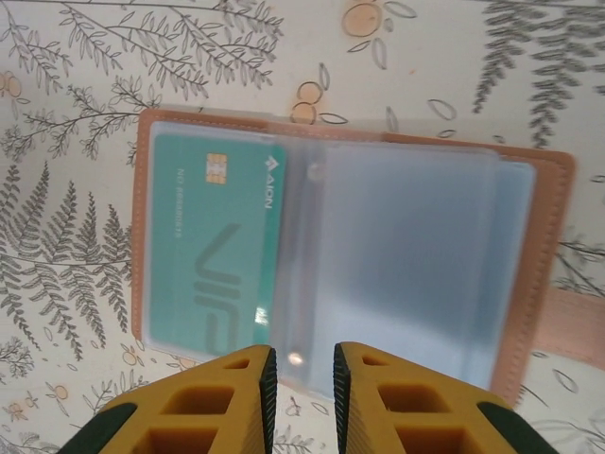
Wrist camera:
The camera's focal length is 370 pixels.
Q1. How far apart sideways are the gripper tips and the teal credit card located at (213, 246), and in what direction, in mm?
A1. Roughly 36mm to the left for the teal credit card located at (213, 246).

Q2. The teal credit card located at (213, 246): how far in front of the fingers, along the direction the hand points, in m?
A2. 0.058m or so.

